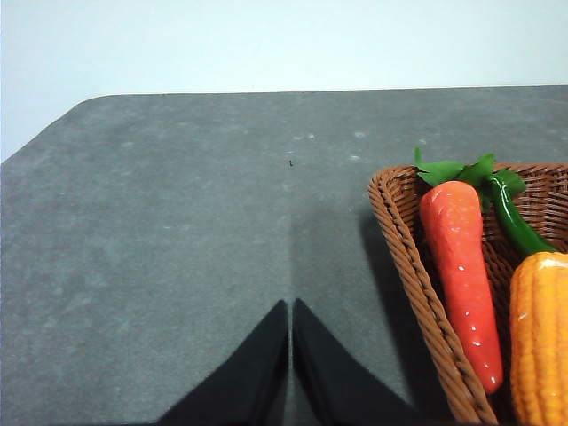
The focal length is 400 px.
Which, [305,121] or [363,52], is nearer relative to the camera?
[305,121]

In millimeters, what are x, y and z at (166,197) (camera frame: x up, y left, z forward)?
(15, 133, 416)

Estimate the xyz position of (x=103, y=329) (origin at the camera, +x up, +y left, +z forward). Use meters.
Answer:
(-0.078, 0.128, 0.271)

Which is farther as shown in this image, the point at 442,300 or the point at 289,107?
the point at 289,107

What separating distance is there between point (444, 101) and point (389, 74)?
11.0 centimetres

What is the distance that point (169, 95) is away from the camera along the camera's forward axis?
724mm

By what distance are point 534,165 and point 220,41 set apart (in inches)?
20.81

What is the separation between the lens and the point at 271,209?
0.398m

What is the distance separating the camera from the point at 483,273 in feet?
0.818

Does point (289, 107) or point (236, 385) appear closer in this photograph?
point (236, 385)

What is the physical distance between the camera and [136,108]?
0.666m

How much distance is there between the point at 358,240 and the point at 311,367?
27.3cm

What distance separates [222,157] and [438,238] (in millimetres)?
306

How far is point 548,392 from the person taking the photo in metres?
0.170

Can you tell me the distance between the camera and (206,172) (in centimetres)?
46.1

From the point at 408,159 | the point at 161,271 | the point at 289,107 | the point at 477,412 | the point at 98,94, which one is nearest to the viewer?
the point at 477,412

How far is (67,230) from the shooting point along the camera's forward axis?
367 millimetres

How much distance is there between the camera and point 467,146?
1.689ft

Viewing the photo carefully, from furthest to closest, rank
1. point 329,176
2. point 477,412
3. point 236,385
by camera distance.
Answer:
point 329,176 > point 477,412 > point 236,385

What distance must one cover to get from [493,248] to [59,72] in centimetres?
71.7

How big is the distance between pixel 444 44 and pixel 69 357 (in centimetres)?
70.1

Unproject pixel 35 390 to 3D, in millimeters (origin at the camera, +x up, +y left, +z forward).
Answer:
(-103, 150, 233)

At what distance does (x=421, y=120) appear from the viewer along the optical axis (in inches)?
23.51
